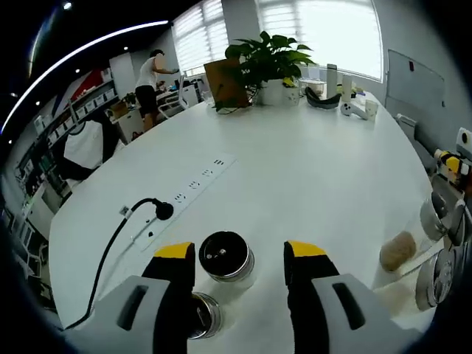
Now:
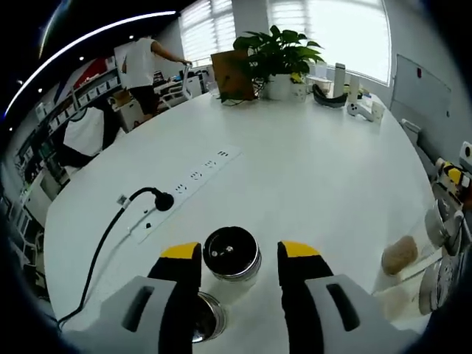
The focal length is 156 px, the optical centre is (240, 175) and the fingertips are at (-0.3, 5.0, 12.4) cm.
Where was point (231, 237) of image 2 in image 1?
[223, 241]
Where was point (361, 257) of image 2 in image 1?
[359, 255]
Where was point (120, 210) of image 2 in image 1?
[123, 220]
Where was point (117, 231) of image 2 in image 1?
[121, 240]
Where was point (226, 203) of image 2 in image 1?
[223, 210]
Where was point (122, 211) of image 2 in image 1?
[125, 221]
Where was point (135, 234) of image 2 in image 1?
[138, 242]
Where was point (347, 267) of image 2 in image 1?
[345, 265]
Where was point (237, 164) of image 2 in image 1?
[234, 171]
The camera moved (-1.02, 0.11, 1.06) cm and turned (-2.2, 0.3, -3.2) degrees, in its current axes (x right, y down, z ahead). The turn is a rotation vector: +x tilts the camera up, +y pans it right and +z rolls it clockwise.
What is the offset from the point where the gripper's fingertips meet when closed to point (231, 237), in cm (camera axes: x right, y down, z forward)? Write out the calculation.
Match in image 1: (223, 241)
Lens distortion: too large to triangulate
Depth by eye ≈ 11.3 cm
Right of the camera ≈ -0.7 cm
Down from the camera ≈ 4.8 cm
Offset = (right, down, depth) − fingertips = (-0.7, 4.8, 11.3) − (-0.3, 5.0, 12.4) = (-0.4, -0.2, -1.1) cm
Between the fingers? yes
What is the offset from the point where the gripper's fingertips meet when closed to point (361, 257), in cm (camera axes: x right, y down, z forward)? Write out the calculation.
Match in image 1: (359, 255)
Lens distortion: too large to triangulate
Depth by eye ≈ 14.6 cm
Right of the camera ≈ 17.1 cm
Down from the camera ≈ 11.6 cm
Offset = (right, down, depth) − fingertips = (17.1, 11.6, 14.6) − (-0.3, 5.0, 12.4) = (17.4, 6.6, 2.2) cm
Between the fingers? no
